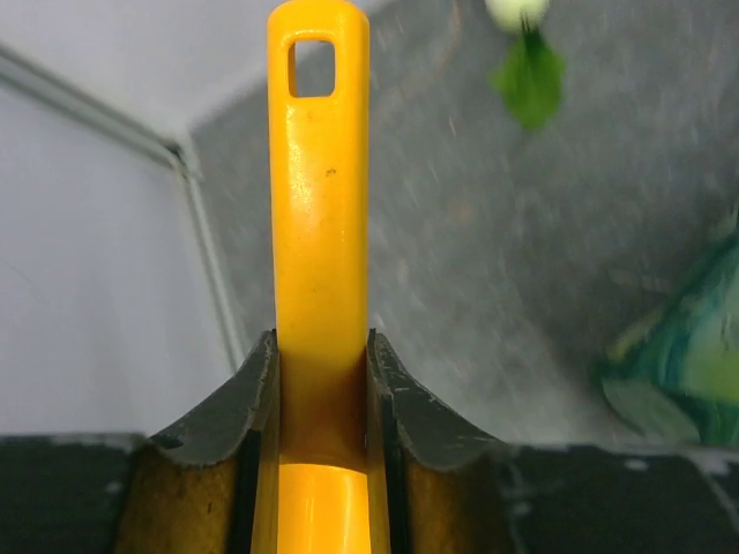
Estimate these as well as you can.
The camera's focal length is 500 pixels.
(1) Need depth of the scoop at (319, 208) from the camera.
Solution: 0.120m
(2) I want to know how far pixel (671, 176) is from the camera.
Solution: 0.415m
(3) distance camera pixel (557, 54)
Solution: 0.464m
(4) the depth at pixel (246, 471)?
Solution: 0.066m
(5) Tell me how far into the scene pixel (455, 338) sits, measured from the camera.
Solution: 0.456m
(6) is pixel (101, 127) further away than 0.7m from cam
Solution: no
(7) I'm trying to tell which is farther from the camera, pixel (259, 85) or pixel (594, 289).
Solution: pixel (259, 85)
